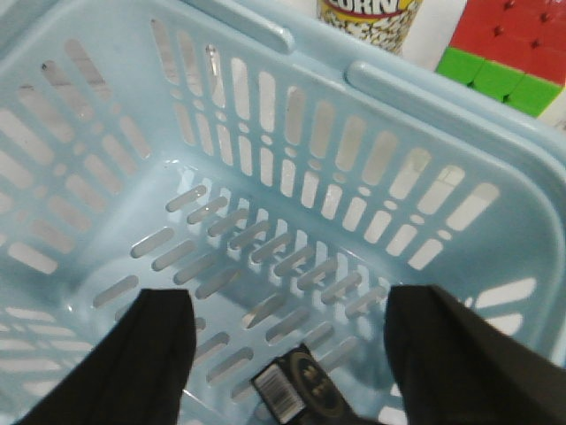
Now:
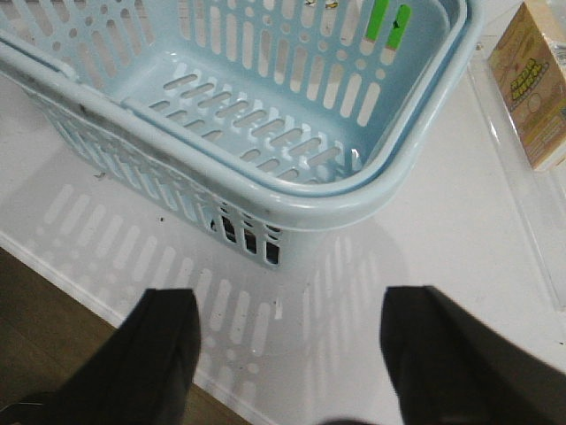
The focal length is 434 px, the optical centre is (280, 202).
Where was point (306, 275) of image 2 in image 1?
out of view
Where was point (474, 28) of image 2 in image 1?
out of view
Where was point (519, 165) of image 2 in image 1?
out of view
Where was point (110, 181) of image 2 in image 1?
hidden
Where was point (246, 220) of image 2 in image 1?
out of view
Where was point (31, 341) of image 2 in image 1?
hidden
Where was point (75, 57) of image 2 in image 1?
[48, 214]
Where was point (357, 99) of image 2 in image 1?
[411, 246]
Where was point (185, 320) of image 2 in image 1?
on the gripper
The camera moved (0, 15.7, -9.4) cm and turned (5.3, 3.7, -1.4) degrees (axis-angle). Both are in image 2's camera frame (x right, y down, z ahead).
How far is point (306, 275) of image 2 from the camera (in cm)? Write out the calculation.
In image 1: out of view, so can't triangulate
Depth by eye ≈ 38.0 cm
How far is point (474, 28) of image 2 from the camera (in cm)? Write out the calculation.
In image 1: out of view, so can't triangulate
Depth by eye ≈ 26.7 cm
